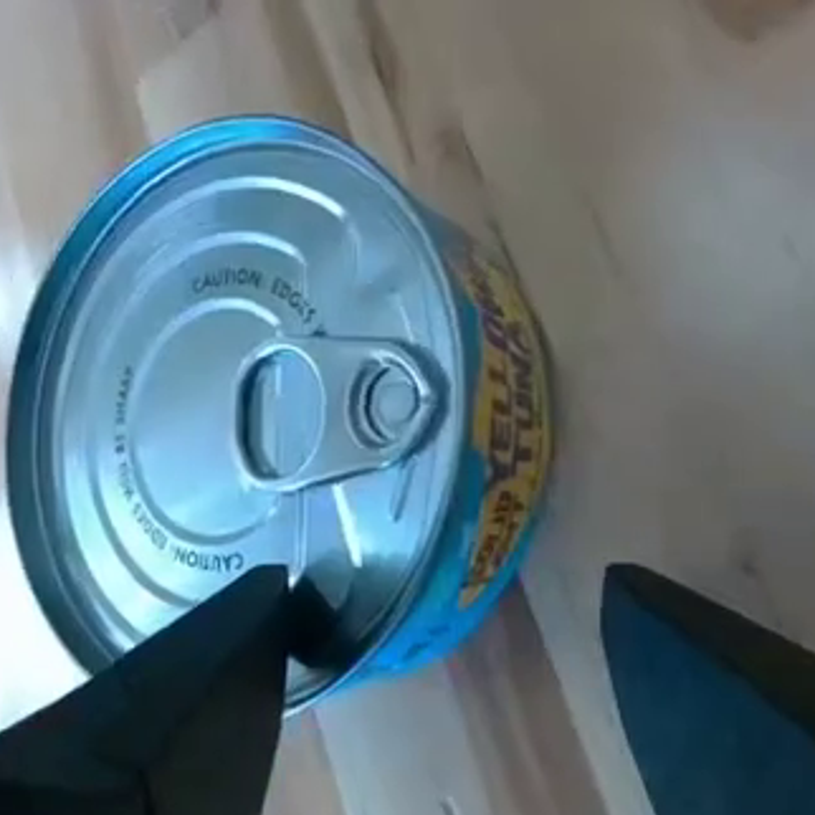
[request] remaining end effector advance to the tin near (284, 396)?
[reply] 0.4 inches
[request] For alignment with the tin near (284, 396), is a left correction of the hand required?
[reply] yes
